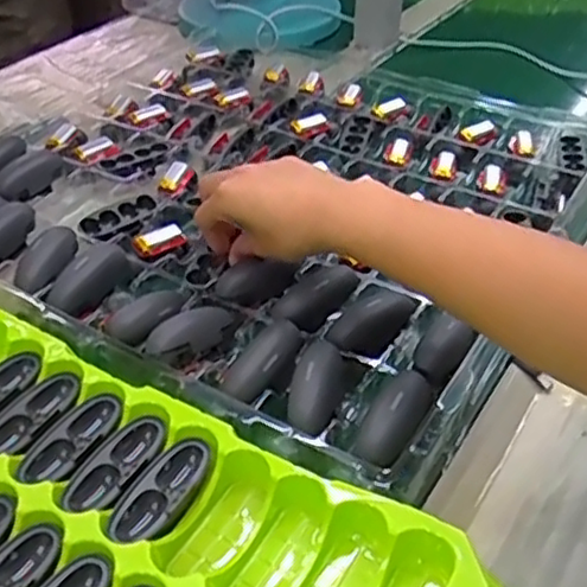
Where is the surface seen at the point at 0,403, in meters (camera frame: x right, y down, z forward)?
(-0.161, 0.061, 0.408)

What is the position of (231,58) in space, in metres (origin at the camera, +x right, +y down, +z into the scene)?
(-0.065, -0.247, 0.794)

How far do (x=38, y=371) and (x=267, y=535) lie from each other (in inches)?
6.52

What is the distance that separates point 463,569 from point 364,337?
18.4cm

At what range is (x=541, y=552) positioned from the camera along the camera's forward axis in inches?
14.57

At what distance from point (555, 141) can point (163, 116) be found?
35.3cm

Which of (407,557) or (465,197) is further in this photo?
(465,197)

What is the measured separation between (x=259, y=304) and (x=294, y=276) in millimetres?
31

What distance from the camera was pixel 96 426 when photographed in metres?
0.394

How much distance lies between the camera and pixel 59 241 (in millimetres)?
520

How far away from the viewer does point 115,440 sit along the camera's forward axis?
38.8cm

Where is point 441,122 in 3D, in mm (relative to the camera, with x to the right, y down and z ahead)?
(135, -155, 686)

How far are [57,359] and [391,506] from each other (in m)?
0.206

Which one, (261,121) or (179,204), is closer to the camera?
(179,204)

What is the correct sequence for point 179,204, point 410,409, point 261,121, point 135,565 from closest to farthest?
point 135,565
point 410,409
point 179,204
point 261,121

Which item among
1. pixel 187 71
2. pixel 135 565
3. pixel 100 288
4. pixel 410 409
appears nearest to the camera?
pixel 135 565

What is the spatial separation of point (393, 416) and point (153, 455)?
12.6 cm

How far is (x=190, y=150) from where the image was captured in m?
0.643

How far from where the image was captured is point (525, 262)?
334 millimetres

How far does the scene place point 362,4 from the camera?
0.841 m

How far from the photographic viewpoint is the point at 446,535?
1.045 ft

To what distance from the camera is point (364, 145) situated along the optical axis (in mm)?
651
